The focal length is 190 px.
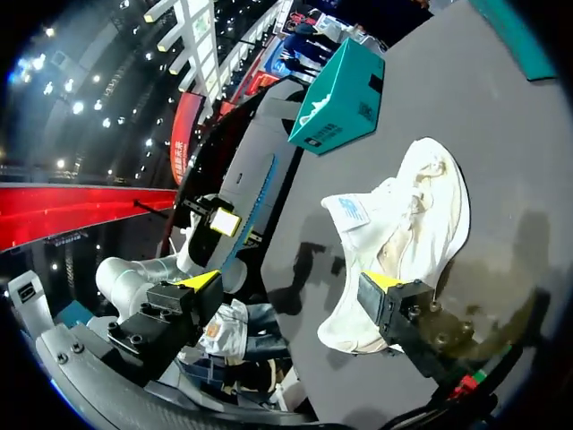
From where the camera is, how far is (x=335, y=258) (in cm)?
40.8

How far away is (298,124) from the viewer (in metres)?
0.704

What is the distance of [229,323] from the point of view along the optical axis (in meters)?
0.887

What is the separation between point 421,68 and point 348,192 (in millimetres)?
369

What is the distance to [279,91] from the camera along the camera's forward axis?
2.592 meters

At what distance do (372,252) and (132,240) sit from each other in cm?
750.5

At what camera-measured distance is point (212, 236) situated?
26.8cm

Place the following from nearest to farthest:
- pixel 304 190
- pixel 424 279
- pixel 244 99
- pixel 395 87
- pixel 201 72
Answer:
pixel 424 279, pixel 395 87, pixel 304 190, pixel 244 99, pixel 201 72

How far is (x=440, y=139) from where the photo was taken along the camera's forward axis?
0.217m

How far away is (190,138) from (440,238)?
20.097ft

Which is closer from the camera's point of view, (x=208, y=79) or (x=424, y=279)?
(x=424, y=279)

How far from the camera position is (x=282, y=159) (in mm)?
2663

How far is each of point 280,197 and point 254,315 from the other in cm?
186.1

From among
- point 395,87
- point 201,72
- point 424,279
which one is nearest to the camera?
point 424,279

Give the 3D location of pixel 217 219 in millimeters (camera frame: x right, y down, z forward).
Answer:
(-83, 14, 203)

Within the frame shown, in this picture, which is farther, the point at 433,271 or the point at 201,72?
the point at 201,72

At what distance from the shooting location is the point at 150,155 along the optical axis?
4.673m

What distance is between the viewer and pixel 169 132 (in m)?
4.769

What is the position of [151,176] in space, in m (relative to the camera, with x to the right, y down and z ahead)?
(-4.448, -0.938, 4.861)

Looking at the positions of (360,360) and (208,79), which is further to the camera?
(208,79)

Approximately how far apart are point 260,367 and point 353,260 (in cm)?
190.6

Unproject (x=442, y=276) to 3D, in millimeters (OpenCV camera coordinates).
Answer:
(185, 85, 163)

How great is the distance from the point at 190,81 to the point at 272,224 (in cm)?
568.8
